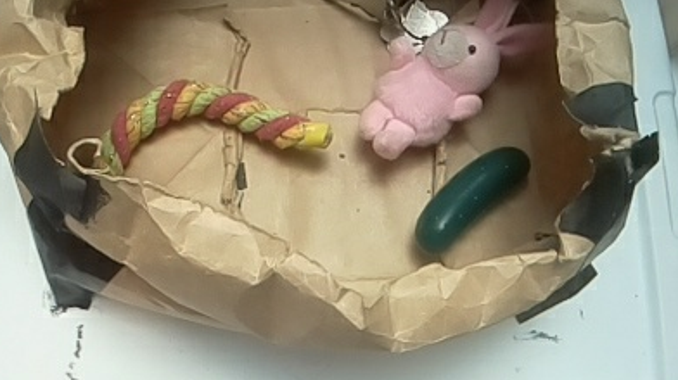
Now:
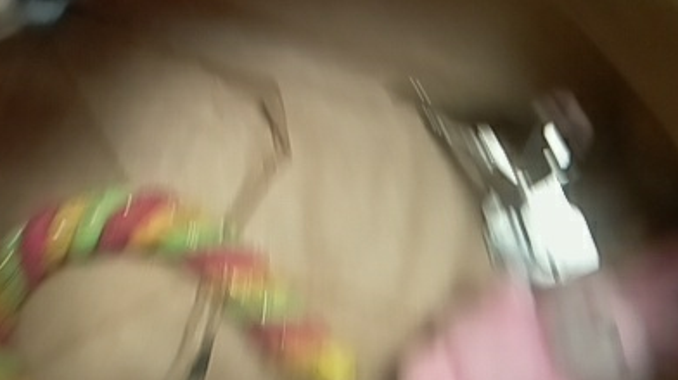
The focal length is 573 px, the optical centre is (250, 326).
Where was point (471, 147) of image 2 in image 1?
[356, 0]
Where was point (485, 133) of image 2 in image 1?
out of view
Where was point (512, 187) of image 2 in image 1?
[388, 11]
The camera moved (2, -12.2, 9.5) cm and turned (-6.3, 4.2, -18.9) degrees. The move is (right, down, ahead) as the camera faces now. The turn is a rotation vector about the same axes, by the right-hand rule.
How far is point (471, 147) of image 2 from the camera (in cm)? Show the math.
In image 1: (356, 0)
Lens distortion: too large to triangulate
Depth by eye ≈ 19.4 cm
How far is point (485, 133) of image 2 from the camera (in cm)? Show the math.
In image 1: out of view, so can't triangulate
Depth by eye ≈ 19.1 cm
